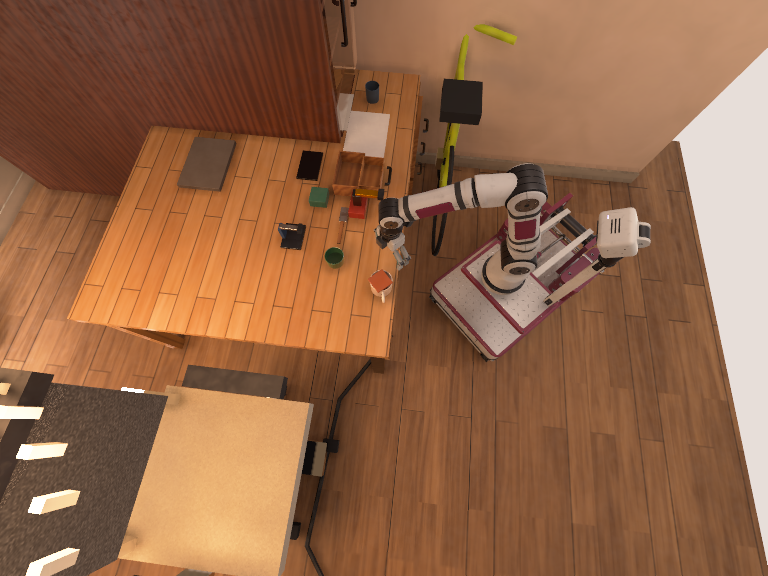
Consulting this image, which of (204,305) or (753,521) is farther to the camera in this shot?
(753,521)

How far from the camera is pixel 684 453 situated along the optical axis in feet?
6.314

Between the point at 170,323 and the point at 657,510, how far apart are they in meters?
2.494

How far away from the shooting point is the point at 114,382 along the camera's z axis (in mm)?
2054

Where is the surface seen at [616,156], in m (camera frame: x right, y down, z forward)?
(1.514, -0.856, 2.336)

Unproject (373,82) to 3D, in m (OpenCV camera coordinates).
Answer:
(-0.052, -1.024, 1.786)

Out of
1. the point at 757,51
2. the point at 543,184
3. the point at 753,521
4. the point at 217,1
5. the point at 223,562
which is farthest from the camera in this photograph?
the point at 753,521

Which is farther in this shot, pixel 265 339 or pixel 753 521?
pixel 753 521

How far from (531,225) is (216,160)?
1442mm

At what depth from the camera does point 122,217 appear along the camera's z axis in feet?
5.256

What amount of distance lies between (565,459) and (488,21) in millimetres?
2219

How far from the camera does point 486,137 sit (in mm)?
2316

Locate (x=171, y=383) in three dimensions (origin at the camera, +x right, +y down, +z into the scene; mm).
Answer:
(-1216, 546, 2052)

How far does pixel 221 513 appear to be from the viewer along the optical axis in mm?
1327

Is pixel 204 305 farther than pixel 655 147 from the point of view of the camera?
No

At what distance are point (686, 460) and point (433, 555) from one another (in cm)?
143.4

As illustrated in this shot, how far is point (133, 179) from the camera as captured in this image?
1.672 m

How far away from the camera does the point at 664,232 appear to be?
2388 millimetres

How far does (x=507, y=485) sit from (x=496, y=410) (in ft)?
1.217

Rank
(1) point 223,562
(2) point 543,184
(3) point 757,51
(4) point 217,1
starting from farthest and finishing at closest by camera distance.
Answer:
(3) point 757,51 → (1) point 223,562 → (4) point 217,1 → (2) point 543,184

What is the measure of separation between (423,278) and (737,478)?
77.32 inches

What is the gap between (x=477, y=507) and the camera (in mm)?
1838

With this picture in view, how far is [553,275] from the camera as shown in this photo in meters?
2.023
